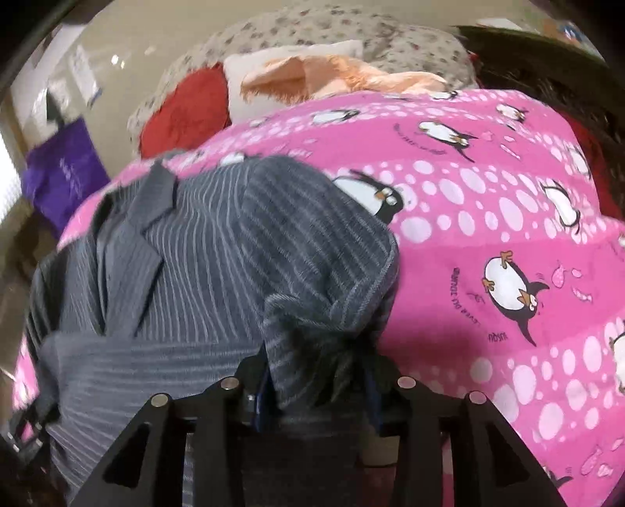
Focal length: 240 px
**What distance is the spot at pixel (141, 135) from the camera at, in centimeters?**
57.2 cm.

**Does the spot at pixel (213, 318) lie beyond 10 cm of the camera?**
Yes

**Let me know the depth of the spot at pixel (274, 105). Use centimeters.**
Its depth is about 47.1 cm.

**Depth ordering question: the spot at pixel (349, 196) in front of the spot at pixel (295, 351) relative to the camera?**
No

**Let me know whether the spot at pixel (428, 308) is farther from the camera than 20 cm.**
No

